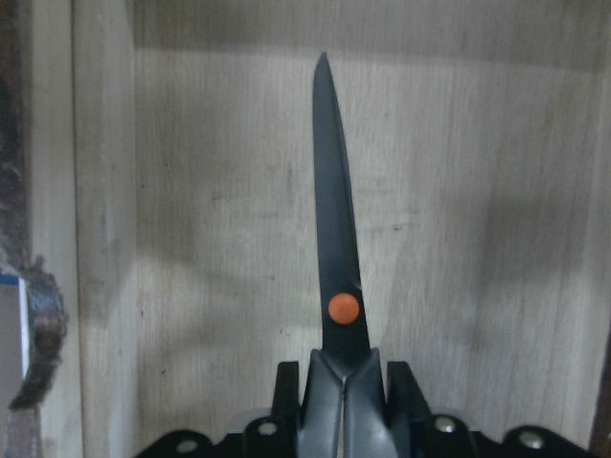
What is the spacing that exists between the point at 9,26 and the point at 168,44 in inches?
2.93

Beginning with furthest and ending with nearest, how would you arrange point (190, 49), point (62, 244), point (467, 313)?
1. point (467, 313)
2. point (190, 49)
3. point (62, 244)

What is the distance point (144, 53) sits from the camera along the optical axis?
18.4 cm

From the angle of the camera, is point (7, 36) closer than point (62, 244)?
Yes

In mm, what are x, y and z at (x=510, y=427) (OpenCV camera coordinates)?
(102, 102, 224)

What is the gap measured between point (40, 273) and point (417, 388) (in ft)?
0.392

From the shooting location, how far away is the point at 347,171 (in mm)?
136

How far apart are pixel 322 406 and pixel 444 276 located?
0.098m

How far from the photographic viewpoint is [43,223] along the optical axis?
0.429 ft

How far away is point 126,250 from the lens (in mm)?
180

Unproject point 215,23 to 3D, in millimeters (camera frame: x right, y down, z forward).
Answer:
(-40, -86, 185)

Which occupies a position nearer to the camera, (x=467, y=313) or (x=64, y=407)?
(x=64, y=407)

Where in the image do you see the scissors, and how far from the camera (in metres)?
[334,210], 0.137 metres

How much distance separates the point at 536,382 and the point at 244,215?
0.168 metres

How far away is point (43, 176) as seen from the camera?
129 mm

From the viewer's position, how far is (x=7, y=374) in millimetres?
291

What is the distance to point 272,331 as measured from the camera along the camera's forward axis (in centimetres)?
20.4

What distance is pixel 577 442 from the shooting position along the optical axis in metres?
0.229
